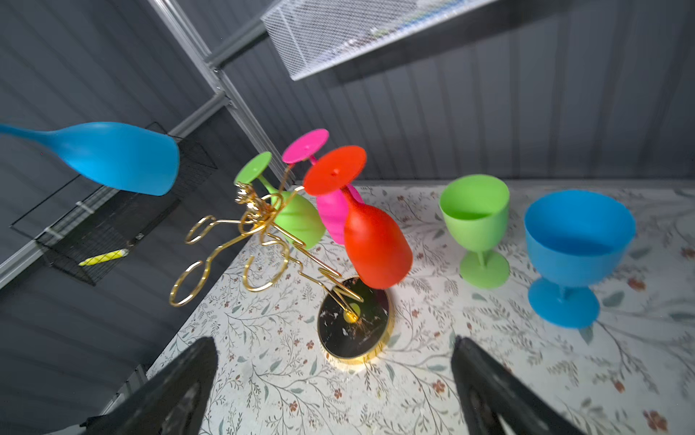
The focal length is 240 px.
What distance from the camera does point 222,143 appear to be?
0.838 meters

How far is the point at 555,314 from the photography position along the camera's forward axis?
33.9 centimetres

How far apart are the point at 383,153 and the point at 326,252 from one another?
0.304 metres

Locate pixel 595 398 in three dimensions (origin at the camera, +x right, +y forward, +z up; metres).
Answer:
(0.299, 0.278, -0.199)

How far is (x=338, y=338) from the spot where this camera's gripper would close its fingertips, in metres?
0.395

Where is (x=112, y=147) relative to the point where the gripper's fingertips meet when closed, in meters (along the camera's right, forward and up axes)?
(-0.255, 0.186, 0.120)

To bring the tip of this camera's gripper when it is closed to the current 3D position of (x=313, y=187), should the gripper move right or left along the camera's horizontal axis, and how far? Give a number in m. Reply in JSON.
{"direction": "left", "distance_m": 0.022}

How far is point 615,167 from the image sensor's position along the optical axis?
16.85 inches

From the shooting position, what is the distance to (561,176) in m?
0.486

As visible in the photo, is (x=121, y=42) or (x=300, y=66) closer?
(x=300, y=66)

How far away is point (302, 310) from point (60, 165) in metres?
0.641

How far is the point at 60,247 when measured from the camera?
560mm

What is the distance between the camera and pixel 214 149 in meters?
0.819

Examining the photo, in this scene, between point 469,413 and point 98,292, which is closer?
point 469,413

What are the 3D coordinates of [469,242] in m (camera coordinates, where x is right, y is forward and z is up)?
(0.190, 0.343, -0.040)

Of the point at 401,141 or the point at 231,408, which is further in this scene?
the point at 401,141

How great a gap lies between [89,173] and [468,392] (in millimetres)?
392

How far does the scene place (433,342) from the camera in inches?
15.36

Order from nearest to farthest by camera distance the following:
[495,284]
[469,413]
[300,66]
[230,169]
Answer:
1. [469,413]
2. [495,284]
3. [300,66]
4. [230,169]

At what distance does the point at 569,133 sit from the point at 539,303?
287mm

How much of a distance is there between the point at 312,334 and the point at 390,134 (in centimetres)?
48.0

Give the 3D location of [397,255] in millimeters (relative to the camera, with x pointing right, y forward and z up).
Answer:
(80, 309, -51)

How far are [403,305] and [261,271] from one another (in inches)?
17.04

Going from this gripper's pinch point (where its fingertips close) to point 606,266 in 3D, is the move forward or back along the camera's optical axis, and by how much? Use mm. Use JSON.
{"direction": "forward", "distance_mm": 137}

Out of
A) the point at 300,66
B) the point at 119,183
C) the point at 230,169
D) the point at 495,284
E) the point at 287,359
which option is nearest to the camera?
the point at 119,183

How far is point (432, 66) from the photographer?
1.515ft

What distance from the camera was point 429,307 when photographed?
429 millimetres
